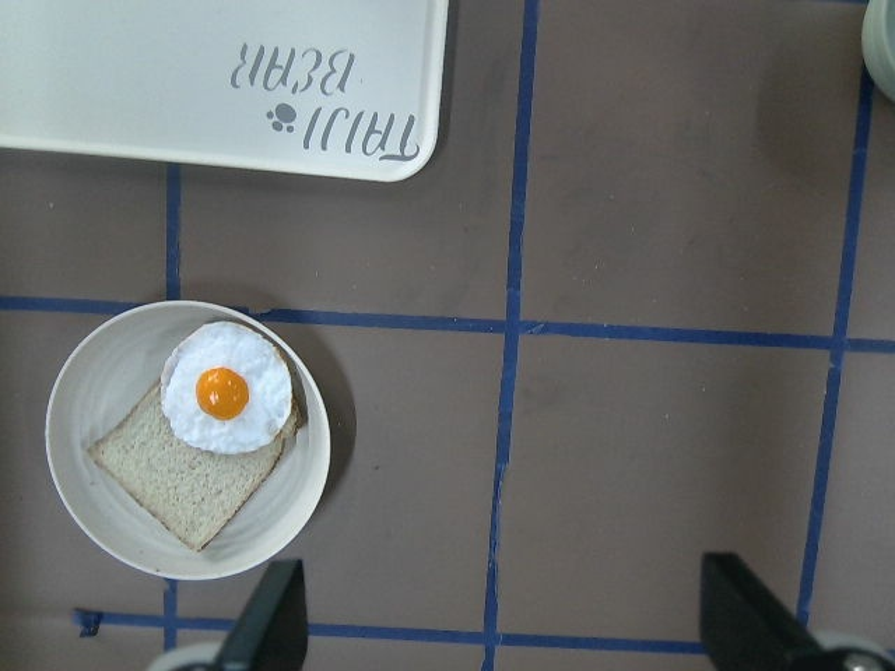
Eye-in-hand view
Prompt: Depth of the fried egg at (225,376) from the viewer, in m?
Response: 0.44 m

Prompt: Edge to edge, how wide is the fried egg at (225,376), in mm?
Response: 89 mm

